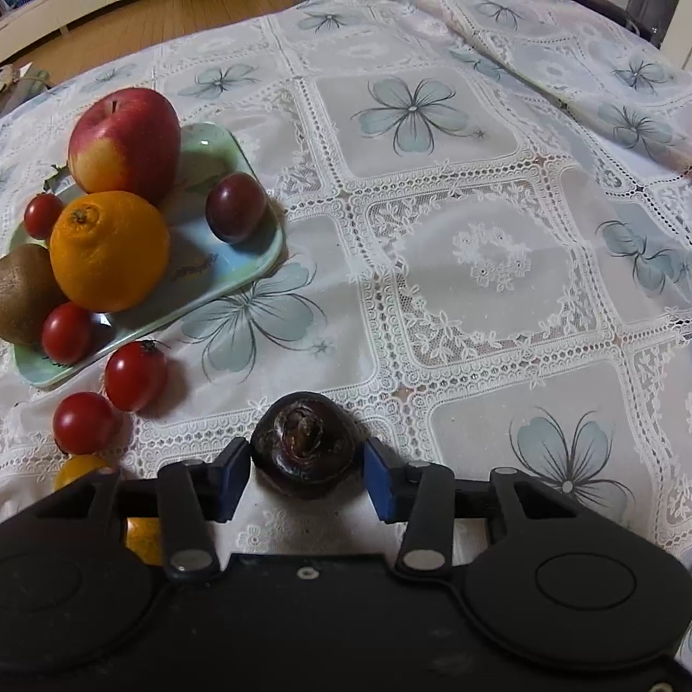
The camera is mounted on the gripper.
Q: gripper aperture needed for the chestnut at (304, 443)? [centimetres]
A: about 3.6 cm
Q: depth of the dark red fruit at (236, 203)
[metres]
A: about 0.200 m
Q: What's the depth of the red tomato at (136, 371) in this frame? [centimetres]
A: about 17.6 cm
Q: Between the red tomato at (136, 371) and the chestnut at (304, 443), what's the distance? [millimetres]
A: about 95 mm
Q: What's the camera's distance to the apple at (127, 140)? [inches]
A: about 7.1 in
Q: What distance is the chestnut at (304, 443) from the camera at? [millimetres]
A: about 133 mm
